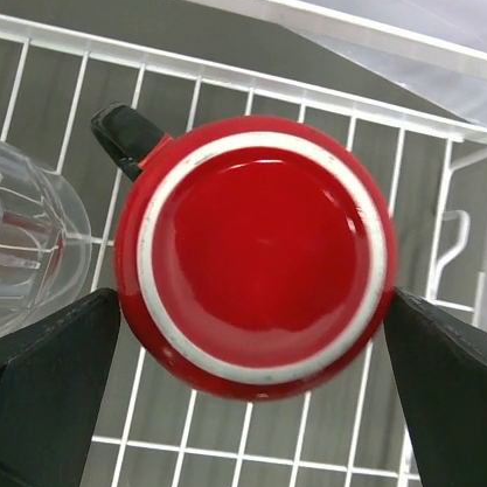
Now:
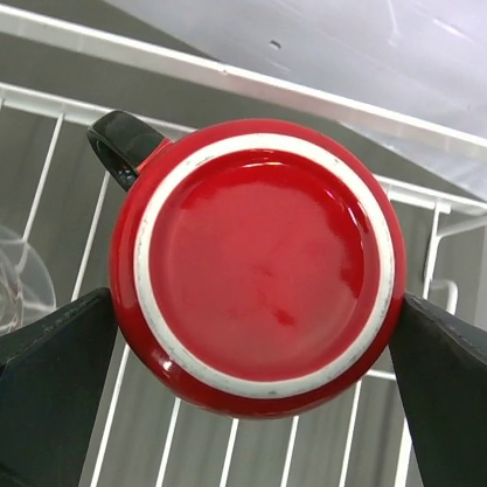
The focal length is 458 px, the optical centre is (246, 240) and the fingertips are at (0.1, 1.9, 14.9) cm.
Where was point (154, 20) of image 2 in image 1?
out of view
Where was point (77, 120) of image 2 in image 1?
[102, 58]
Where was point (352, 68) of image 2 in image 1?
out of view
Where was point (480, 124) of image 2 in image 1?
out of view
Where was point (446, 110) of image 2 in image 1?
[460, 38]
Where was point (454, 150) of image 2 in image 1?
[469, 70]
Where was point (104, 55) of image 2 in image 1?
out of view
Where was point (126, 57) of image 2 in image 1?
out of view
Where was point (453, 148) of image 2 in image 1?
[467, 69]
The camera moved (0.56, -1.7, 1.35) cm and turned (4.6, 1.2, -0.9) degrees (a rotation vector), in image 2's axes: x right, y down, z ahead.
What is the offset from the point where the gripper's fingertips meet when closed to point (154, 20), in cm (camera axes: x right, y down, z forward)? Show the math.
Match in image 1: out of view, so can't triangulate
Depth: about 24.5 cm
Right of the camera: about -5.0 cm
Down from the camera: about -11.9 cm
Offset = (right, down, depth) - fingertips = (-5.0, -11.9, 24.5) - (0.1, 1.9, 14.9) = (-5.1, -13.8, 9.6) cm
Would the fingertips close on that exact spot? no
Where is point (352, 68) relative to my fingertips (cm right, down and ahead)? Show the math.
Match in image 1: out of view, so can't triangulate
Depth: about 21.6 cm
Right of the camera = (x - centre x) * depth / focal length = (352 - 246) * 21.6 / 458 = 5.0 cm
Down from the camera = (y - centre y) * depth / focal length = (68 - 240) * 21.6 / 458 = -8.1 cm
Offset = (right, down, depth) - fingertips = (5.0, -8.1, 21.6) - (0.1, 1.9, 14.9) = (4.9, -10.0, 6.7) cm
Would the fingertips close on that exact spot? no
